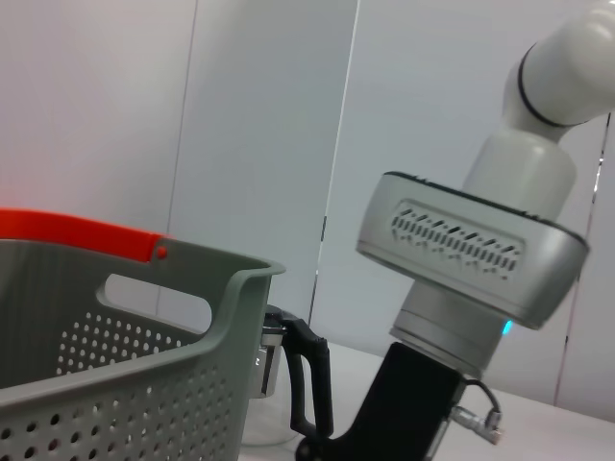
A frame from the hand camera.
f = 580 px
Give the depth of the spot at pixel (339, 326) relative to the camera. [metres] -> Roughly 0.98 m.
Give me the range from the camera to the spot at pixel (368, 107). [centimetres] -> Somewhere near 96 cm.
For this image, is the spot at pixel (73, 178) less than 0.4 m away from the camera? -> no
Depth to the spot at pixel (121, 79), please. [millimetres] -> Its depth is about 557 mm.
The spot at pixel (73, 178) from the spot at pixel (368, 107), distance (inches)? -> Roughly 22 in in a straight line.
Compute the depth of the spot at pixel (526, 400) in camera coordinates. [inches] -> Maybe 33 in.
